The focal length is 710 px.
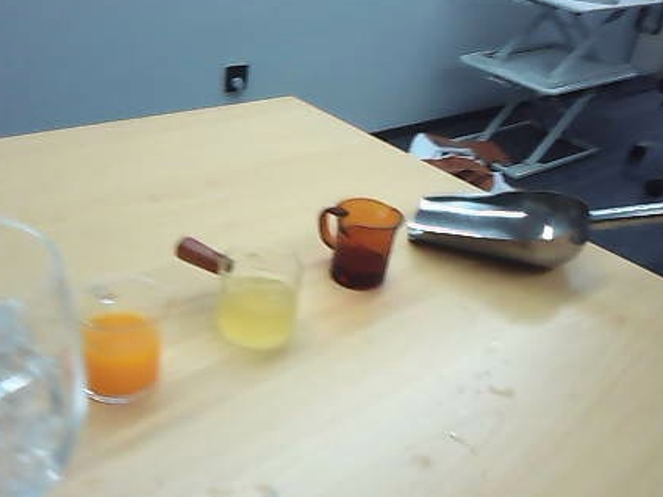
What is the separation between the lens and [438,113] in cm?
332.5

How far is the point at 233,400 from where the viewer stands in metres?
0.464

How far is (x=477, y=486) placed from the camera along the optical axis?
0.427m

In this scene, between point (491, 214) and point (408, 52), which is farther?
point (408, 52)

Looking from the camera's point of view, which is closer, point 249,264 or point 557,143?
point 249,264

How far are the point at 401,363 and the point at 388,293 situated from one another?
94mm

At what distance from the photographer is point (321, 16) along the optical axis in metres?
2.552

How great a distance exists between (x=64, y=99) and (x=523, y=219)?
168.9cm

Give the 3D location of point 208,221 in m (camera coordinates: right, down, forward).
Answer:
(-0.116, -0.026, 0.673)

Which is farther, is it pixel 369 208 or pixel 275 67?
pixel 275 67

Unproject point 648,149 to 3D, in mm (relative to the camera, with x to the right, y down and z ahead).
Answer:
(1572, -493, 3520)

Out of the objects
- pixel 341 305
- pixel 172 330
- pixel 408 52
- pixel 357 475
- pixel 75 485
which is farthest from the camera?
pixel 408 52

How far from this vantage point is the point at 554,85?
9.540ft

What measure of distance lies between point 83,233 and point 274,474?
0.311 m

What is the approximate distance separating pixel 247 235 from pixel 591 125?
351.7 centimetres

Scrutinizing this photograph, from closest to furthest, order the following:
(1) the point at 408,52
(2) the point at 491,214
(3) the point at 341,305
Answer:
(3) the point at 341,305
(2) the point at 491,214
(1) the point at 408,52

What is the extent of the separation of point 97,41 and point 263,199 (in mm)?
1501

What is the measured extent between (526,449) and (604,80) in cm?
294.8

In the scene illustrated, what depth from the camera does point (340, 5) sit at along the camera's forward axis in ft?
8.503

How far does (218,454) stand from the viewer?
0.423 metres

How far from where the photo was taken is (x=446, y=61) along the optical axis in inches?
124.90

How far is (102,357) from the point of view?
0.429m

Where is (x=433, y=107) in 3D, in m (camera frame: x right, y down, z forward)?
(0.473, -0.653, 3.277)
